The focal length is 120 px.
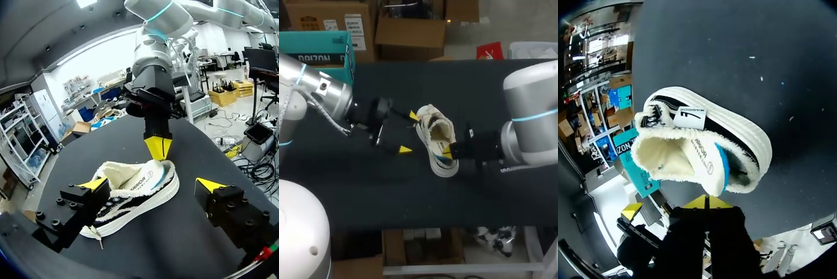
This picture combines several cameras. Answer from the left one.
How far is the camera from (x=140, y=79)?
22.6 cm

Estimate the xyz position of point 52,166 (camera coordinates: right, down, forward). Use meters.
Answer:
(-2.010, 0.608, 2.261)

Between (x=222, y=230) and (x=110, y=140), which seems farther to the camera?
(x=110, y=140)

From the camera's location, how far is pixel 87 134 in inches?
27.61

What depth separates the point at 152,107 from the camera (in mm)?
211

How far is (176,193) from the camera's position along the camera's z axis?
0.728 ft

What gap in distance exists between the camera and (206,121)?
1.615m

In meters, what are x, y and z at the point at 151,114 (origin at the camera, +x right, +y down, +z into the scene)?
(0.019, -0.042, 0.207)

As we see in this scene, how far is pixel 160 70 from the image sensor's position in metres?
0.217

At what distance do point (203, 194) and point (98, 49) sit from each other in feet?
16.497

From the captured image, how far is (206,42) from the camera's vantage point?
11.230 feet

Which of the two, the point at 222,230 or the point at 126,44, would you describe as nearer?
the point at 222,230

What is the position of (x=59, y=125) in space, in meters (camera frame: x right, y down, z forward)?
(-2.736, -0.452, 3.494)

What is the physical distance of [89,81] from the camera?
4.002 meters

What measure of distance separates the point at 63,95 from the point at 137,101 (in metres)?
5.075

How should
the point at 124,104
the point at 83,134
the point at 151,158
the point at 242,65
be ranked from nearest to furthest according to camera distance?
the point at 151,158 → the point at 83,134 → the point at 124,104 → the point at 242,65

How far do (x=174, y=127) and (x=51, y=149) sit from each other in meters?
3.493

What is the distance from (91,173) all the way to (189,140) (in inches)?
12.88

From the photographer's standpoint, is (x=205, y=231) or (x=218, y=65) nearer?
(x=205, y=231)

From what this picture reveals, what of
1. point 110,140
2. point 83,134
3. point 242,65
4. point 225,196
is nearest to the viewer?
point 225,196

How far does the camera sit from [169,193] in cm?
20.3

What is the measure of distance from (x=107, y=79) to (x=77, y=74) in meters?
1.257

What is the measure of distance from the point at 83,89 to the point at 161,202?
16.018 feet
